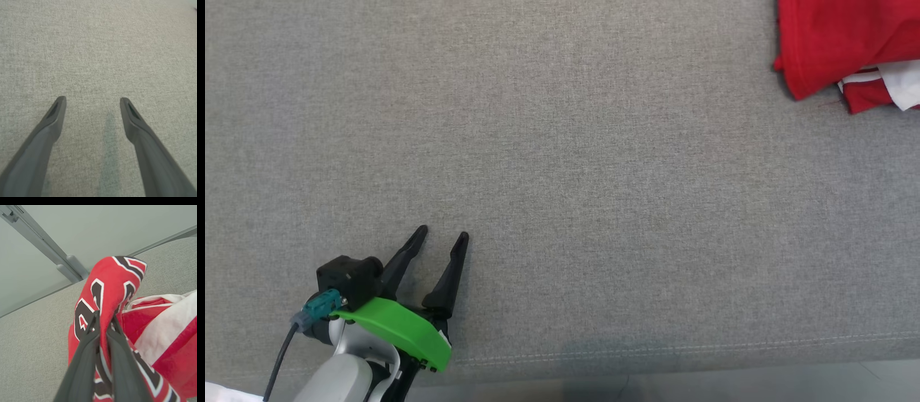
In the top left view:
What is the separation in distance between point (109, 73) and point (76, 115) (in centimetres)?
5.4

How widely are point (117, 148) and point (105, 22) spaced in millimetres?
143

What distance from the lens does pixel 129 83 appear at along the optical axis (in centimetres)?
13.6

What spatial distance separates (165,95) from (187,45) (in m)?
0.116

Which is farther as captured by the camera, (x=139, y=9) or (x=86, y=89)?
(x=139, y=9)

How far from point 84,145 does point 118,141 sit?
0.029m

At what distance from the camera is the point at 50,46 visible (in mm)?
119

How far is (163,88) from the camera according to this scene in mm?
151

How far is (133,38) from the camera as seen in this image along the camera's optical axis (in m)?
0.166

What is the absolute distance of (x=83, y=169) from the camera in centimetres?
9.5

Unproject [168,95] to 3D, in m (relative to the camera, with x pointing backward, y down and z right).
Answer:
(-0.149, -0.003, 0.075)

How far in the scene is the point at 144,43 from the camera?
169mm

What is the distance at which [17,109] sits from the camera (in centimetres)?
9.0

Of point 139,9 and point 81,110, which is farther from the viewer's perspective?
point 139,9

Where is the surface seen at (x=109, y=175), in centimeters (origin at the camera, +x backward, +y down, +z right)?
(-10.1, 5.7, 0.8)

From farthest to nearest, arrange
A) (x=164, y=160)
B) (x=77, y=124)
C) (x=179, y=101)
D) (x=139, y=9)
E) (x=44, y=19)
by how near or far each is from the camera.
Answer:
(x=139, y=9), (x=179, y=101), (x=44, y=19), (x=77, y=124), (x=164, y=160)

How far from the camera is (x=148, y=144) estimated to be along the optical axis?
0.226 feet

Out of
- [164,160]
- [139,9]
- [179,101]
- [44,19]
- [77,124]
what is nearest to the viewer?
[164,160]

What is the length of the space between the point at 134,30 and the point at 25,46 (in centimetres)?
13.5

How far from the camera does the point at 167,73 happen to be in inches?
6.37

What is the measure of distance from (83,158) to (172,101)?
112 millimetres

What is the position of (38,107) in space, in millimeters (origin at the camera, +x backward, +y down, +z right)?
(-96, 7, -45)

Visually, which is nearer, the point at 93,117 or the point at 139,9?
the point at 93,117
